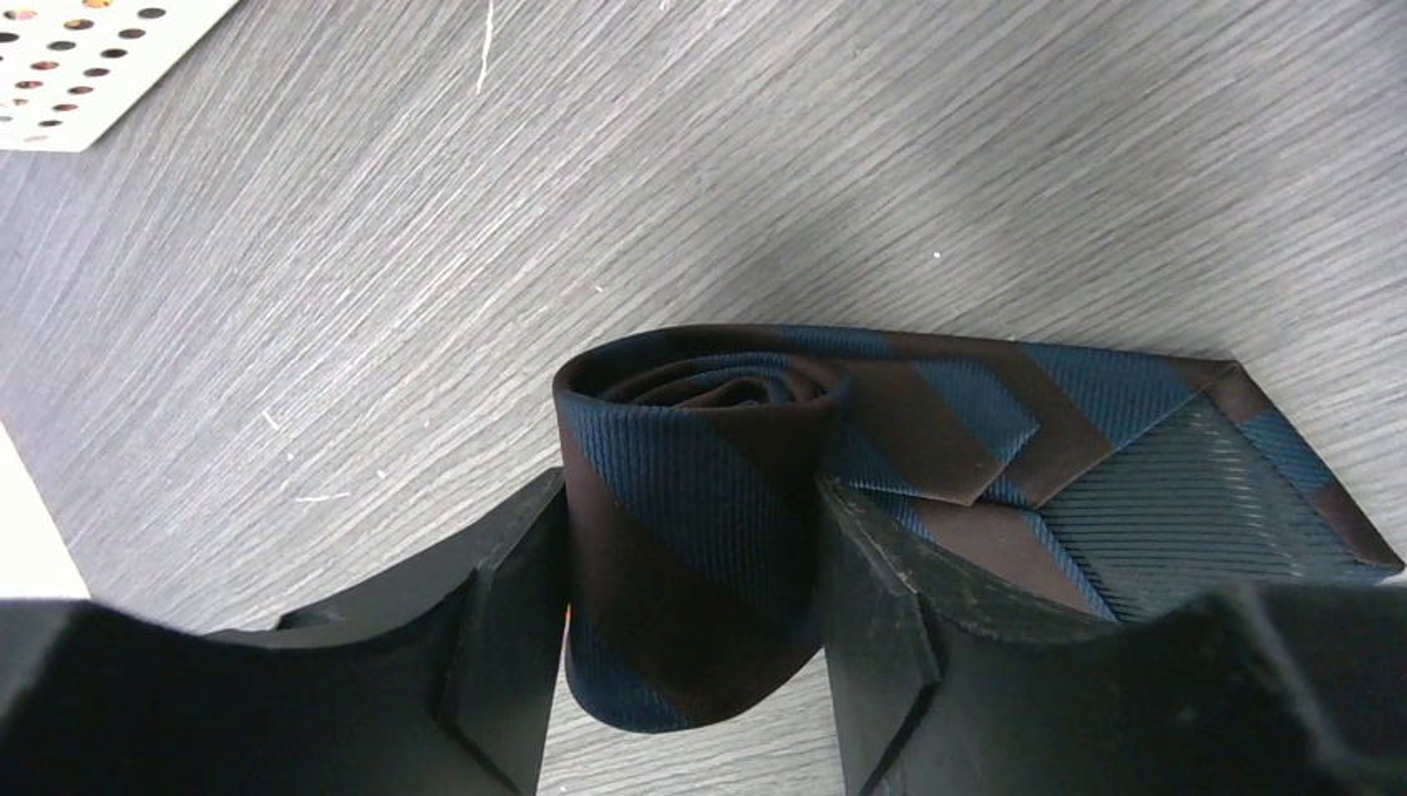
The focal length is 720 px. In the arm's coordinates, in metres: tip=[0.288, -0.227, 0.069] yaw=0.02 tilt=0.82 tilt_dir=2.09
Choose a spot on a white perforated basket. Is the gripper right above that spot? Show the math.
White perforated basket: at (90, 50)
Spot straight below the gripper: (688, 487)
Error right in the picture ≈ -0.250 m
Error up in the picture ≈ 0.121 m
Picture right, in the arm's axes = (cos(yaw), sin(yaw)) = (cos(0.02), sin(0.02)) = (1.000, 0.020)
Picture up, in the arm's axes = (-sin(yaw), cos(yaw)) = (-0.020, 1.000)
Move = error right × picture right + error up × picture up = -0.250 × (1.000, 0.020) + 0.121 × (-0.020, 1.000) = (-0.252, 0.116) m
Target = tip + move = (0.288, -0.227) + (-0.252, 0.116) = (0.036, -0.111) m
Distance to move = √((-0.252)² + 0.116²) = 0.277 m
Lined up (within 0.02 m)? 0.277 ≥ 0.02, so no
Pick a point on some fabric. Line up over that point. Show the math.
Fabric: at (1105, 471)
Spot straight below the gripper: (688, 487)
Error right in the picture ≈ 0.079 m
Error up in the picture ≈ 0.001 m
Picture right, in the arm's axes = (cos(yaw), sin(yaw)) = (cos(0.02), sin(0.02)) = (1.000, 0.020)
Picture up, in the arm's axes = (-sin(yaw), cos(yaw)) = (-0.020, 1.000)
Move = error right × picture right + error up × picture up = 0.079 × (1.000, 0.020) + 0.001 × (-0.020, 1.000) = (0.079, 0.003) m
Target = tip + move = (0.288, -0.227) + (0.079, 0.003) = (0.367, -0.224) m
Distance to move = √(0.079² + 0.003²) = 0.079 m
Already lined up (within 0.02 m)? 0.079 ≥ 0.02, so no
